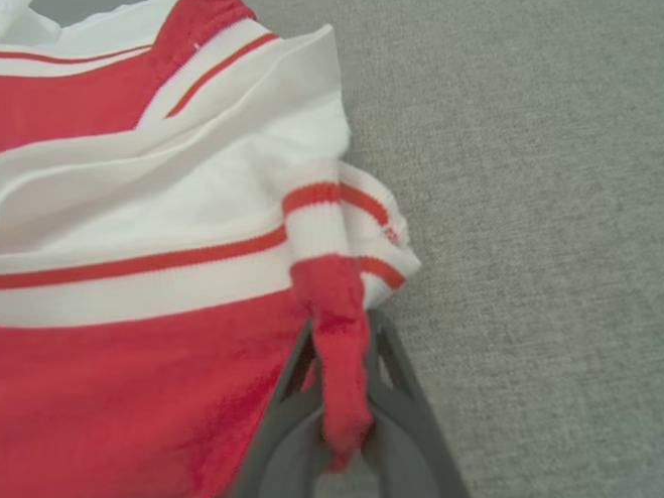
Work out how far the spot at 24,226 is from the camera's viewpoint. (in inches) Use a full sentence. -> The estimated depth of the spot at 24,226 from the camera is 5.8 inches.
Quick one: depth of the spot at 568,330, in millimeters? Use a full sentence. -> Along the camera's viewing axis, the spot at 568,330 is 116 millimeters out.
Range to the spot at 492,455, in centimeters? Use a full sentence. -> The z-distance from the camera to the spot at 492,455 is 10.1 centimeters.
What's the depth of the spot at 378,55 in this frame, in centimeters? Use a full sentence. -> In this image, the depth of the spot at 378,55 is roughly 20.5 centimeters.
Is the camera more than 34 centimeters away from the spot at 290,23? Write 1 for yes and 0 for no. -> 0
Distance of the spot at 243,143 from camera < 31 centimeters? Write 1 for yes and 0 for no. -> 1
